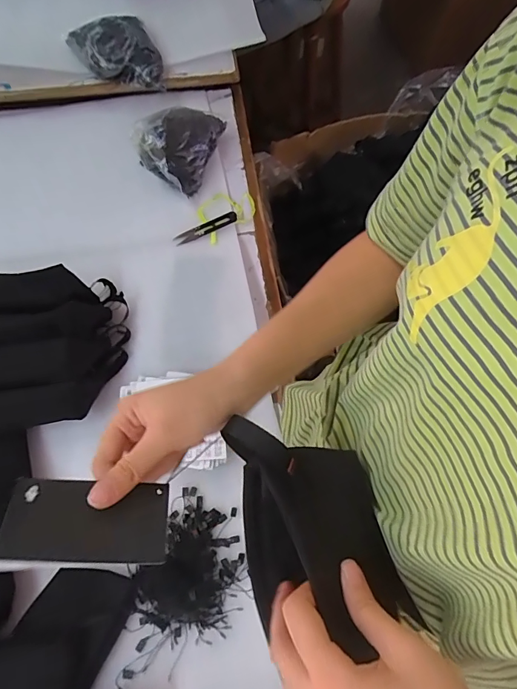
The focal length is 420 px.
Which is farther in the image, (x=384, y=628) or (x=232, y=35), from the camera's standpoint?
(x=232, y=35)

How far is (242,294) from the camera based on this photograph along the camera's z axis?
597 mm

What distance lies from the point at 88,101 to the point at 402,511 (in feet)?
2.772

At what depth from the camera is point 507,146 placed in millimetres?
203

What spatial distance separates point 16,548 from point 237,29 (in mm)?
1331

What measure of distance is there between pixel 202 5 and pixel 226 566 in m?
1.152

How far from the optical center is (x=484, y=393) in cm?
20.7

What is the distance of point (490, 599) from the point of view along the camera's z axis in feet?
0.718

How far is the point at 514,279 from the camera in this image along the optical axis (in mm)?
189

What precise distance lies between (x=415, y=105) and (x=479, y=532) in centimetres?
109.3

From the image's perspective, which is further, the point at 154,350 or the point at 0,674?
the point at 154,350

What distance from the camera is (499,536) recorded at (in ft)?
0.650

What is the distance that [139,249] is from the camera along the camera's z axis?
0.635 metres

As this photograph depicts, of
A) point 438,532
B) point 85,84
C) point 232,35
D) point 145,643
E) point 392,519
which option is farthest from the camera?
point 232,35

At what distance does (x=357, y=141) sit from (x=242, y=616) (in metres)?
1.016

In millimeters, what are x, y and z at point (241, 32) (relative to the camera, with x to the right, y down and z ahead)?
(-48, -878, 1144)

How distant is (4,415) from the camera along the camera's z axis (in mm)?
490

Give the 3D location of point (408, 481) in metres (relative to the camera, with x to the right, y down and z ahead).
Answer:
(0.096, 0.088, 0.272)

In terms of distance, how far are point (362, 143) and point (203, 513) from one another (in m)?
0.950

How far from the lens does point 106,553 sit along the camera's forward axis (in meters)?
0.247

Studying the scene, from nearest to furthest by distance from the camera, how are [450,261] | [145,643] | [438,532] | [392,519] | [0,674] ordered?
1. [450,261]
2. [438,532]
3. [392,519]
4. [0,674]
5. [145,643]

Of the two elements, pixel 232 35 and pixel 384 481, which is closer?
pixel 384 481

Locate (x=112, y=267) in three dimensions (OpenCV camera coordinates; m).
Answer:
(-0.214, -0.114, 0.621)
